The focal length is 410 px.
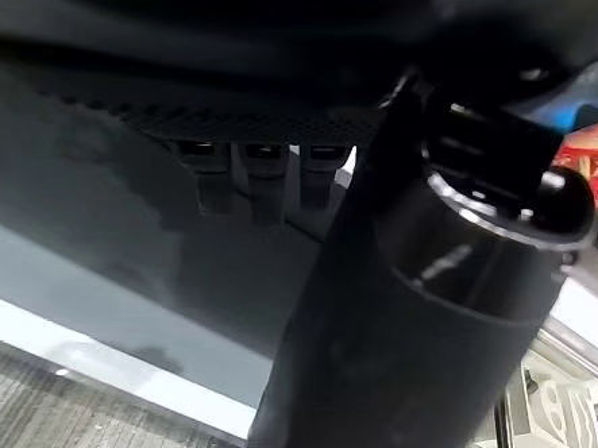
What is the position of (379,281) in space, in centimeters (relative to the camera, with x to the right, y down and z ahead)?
(1.3, 0.9, 6.5)

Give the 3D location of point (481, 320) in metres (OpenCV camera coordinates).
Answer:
(0.028, 0.015, 0.062)

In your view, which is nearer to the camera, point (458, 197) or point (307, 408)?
point (458, 197)

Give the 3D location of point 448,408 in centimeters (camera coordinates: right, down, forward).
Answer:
(2.6, 3.2, 7.1)

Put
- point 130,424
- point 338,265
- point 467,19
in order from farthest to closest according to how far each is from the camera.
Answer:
point 130,424 > point 338,265 > point 467,19

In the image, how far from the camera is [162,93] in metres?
0.065

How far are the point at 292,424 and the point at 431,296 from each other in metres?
0.044

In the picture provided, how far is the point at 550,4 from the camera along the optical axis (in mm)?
48

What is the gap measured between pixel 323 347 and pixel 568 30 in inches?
2.43

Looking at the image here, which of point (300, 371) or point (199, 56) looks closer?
point (199, 56)

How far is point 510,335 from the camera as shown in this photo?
0.064m

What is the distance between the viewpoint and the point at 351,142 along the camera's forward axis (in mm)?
81

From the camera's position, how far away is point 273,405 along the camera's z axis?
3.62 inches

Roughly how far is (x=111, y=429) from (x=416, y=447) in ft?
1.985

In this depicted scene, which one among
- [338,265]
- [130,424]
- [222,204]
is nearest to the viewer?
[338,265]

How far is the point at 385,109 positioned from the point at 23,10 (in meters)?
0.052

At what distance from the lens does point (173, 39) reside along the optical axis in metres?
0.056

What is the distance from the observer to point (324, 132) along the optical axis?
0.077 metres

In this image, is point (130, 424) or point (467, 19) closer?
point (467, 19)

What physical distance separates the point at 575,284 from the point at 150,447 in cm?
55.8

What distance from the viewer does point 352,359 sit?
72mm

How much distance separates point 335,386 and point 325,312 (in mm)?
14

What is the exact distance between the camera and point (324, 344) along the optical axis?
0.248 feet
